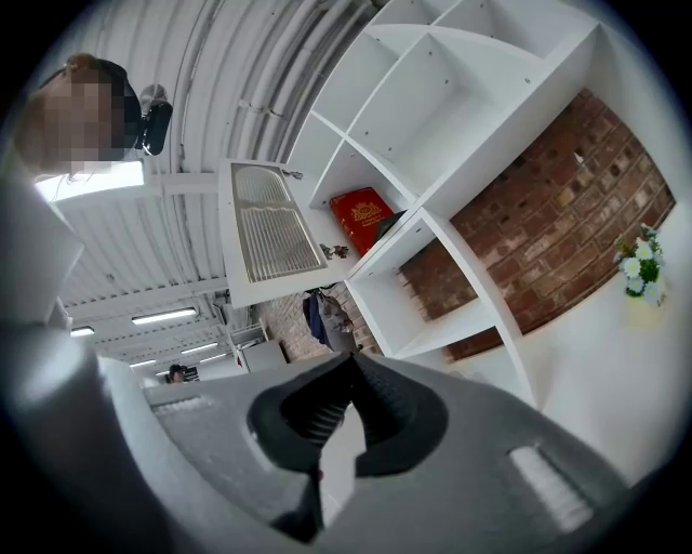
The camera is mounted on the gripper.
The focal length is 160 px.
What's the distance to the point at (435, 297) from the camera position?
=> Looks like 613mm.
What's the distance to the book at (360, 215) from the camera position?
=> Looks like 548mm.
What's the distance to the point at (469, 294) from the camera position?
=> Looks like 512mm.
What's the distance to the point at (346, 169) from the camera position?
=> Looks like 516mm.
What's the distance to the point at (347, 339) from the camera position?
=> Looks like 670mm.
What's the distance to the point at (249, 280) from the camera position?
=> Looks like 343mm.
